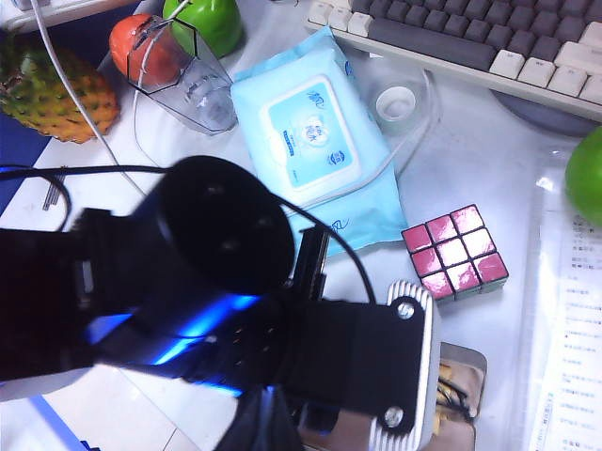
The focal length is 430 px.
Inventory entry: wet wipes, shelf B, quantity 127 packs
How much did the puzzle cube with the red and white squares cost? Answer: I can't tell its price from the photo.
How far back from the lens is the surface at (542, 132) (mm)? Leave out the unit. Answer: 365
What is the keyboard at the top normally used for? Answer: It is normally used for typing text and commands into a computer.
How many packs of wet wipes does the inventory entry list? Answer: 127 packs
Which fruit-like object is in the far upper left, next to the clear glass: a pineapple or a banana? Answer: Pineapple
